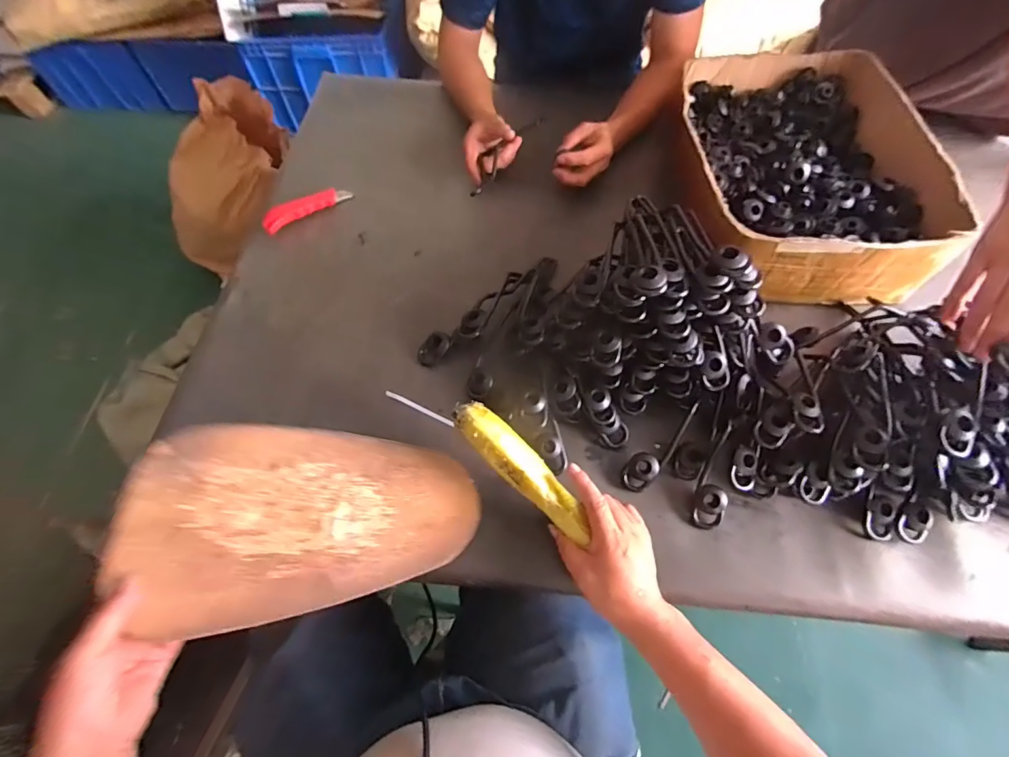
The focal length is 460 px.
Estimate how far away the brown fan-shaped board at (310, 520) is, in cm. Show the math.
Edges: (95, 583), (480, 506)
Physical size across the line of sight: about 40.9 cm
Size in the image = sqrt((480 - 95)^2 + (583 - 506)^2) = 393 px
Distance from the camera = focal length * physical size / size in the image = 460 * 40.9 / 393 = 47.9 cm
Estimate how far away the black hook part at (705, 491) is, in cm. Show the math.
Edges: (729, 420), (704, 529)
Physical size across the line of sight: about 12.9 cm
Size in the image = sqrt((729 - 704)^2 + (529 - 420)^2) = 112 px
Distance from the camera = focal length * physical size / size in the image = 460 * 12.9 / 112 = 53.0 cm
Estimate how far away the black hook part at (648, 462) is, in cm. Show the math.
Edges: (701, 403), (621, 484)
Physical size across the line of sight: about 13.5 cm
Size in the image = sqrt((701 - 621)^2 + (484 - 403)^2) = 114 px
Distance from the camera = focal length * physical size / size in the image = 460 * 13.5 / 114 = 54.5 cm
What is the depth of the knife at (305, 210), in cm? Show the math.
Edges: (263, 229), (348, 191)
Physical size across the line of sight: about 15.1 cm
Size in the image = sqrt((348 - 263)^2 + (229 - 191)^2) = 93 px
Distance from the camera = focal length * physical size / size in the image = 460 * 15.1 / 93 = 74.7 cm
